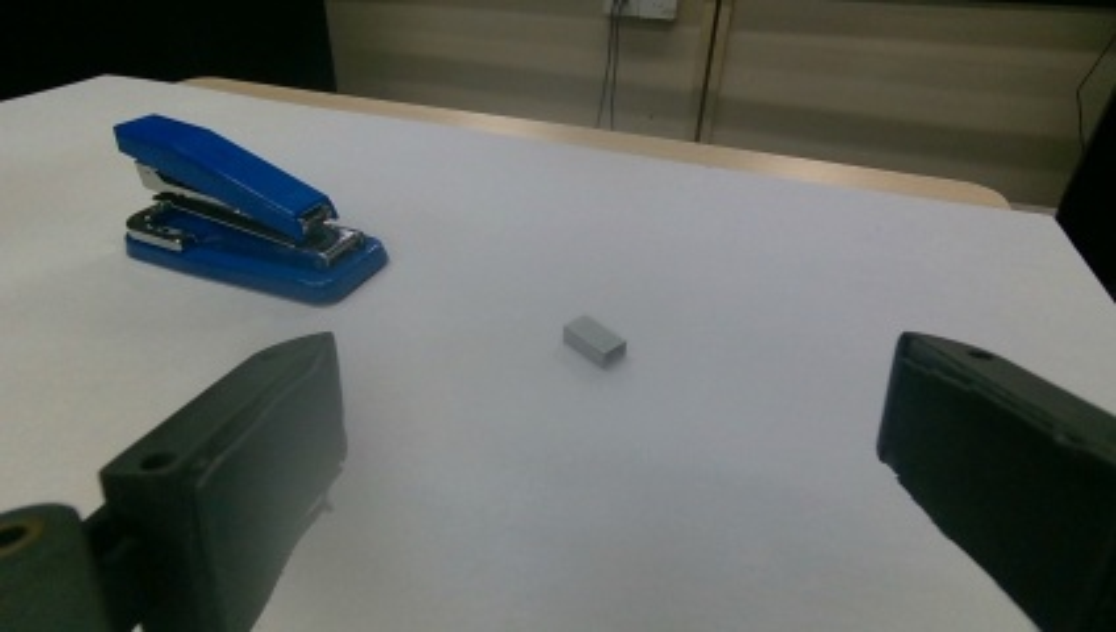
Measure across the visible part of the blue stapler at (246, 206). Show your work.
Real size ≈ 5.9 cm
Opposite edges: (225, 280), (260, 159)
Size in the image = √((260 - 225)² + (280 - 159)²) = 126 px
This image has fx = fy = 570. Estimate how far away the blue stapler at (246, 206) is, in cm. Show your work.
Depth = focal length × real size / size in the image = 570 × 5.9 / 126 = 26.7 cm
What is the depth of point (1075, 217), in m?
1.03
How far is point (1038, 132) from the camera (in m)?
1.25
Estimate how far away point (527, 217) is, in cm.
32.6
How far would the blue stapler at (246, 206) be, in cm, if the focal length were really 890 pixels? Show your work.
Depth = focal length × real size / size in the image = 890 × 5.9 / 126 = 41.7 cm
